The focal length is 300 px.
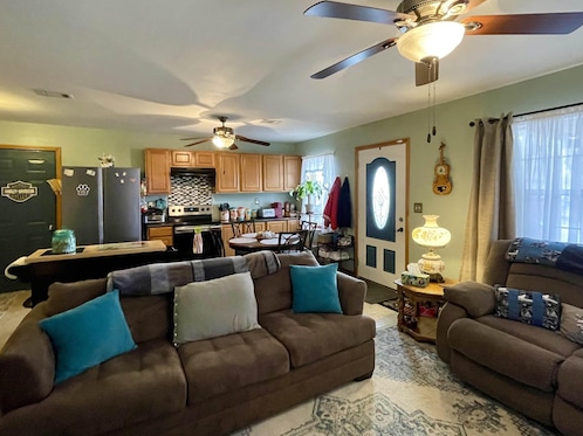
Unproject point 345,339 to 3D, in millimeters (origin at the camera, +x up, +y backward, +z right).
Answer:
(-858, -2265, 391)

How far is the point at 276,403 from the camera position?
205 cm

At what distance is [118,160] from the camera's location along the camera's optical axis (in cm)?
502

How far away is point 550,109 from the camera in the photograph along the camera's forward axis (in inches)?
105

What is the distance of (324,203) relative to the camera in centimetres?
598

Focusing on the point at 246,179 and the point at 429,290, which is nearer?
the point at 429,290

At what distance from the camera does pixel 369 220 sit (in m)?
4.79

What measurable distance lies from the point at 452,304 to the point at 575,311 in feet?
2.46

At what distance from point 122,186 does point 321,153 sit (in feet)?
11.3

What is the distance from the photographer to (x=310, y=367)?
2.16 meters

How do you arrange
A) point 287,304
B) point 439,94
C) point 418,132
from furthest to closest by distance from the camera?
point 418,132 > point 439,94 > point 287,304

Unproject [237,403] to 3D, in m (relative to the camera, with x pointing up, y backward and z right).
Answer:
(-1.09, -1.91, -0.32)

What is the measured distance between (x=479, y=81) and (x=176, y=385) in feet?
11.5

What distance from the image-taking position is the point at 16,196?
173 inches

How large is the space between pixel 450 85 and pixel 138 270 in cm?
329

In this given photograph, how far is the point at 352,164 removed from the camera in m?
5.03

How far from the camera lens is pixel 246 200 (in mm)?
6356

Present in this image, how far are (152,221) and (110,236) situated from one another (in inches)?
36.2

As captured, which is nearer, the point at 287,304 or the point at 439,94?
the point at 287,304

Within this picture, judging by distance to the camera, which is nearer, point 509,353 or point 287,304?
point 509,353

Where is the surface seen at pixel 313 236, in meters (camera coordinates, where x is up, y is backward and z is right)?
(-0.29, -5.36, 0.38)

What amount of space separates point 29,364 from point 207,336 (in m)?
0.94

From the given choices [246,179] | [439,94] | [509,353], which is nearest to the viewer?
[509,353]
